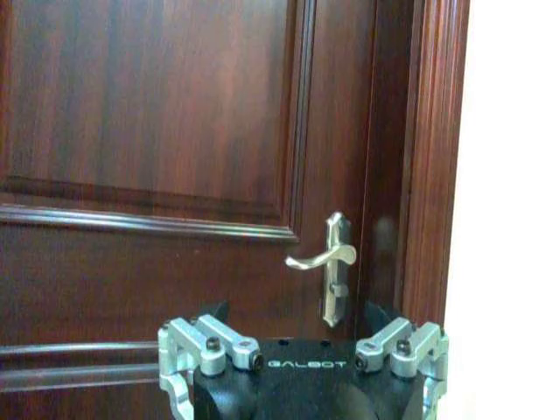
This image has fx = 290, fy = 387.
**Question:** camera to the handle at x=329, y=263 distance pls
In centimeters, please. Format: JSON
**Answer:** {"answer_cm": 47.1}

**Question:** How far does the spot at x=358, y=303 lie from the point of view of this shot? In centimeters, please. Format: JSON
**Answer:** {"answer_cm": 48.9}

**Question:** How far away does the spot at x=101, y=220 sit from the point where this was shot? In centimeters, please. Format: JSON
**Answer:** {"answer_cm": 38.8}

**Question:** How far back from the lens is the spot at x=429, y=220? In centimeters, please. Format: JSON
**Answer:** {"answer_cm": 40.3}

